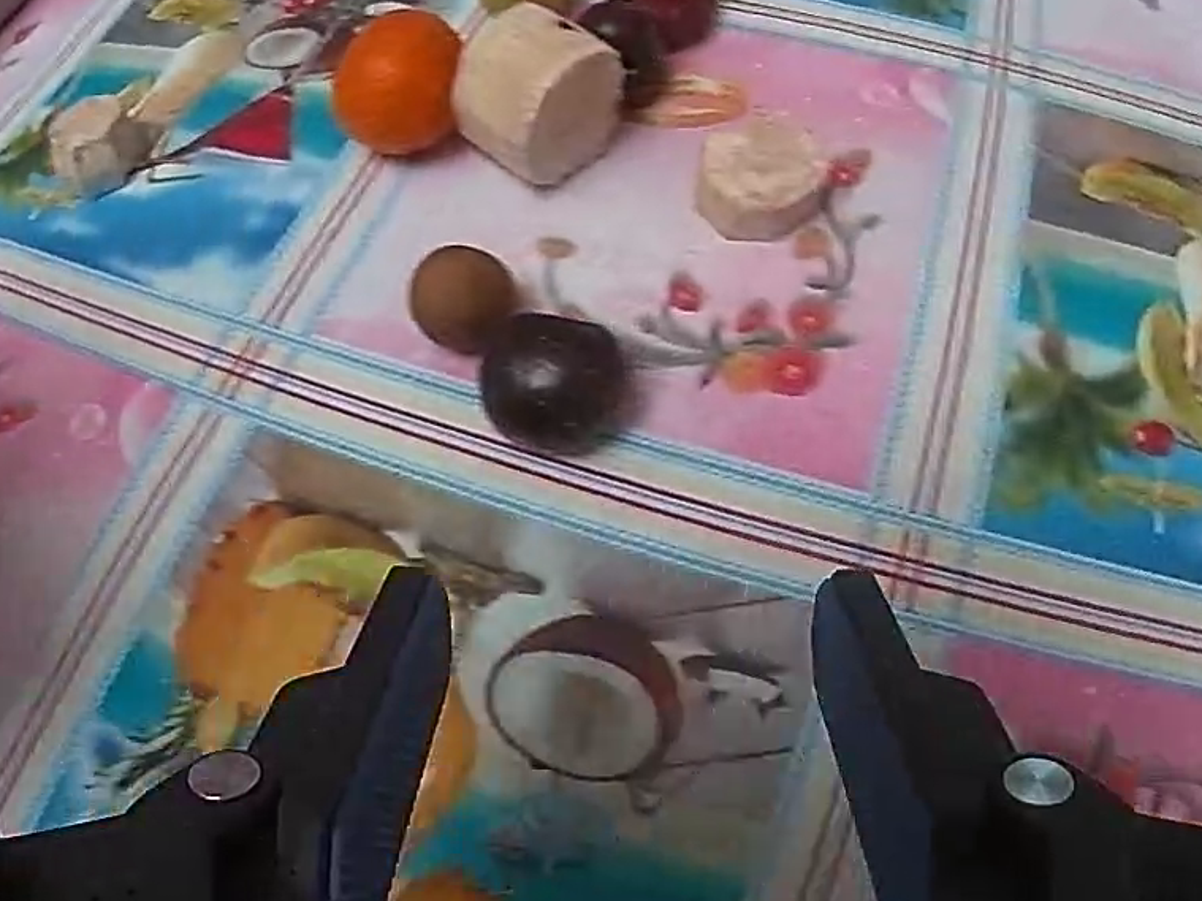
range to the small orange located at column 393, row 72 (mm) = 212
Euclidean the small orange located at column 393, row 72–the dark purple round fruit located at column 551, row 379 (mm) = 88
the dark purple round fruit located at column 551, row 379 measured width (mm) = 27
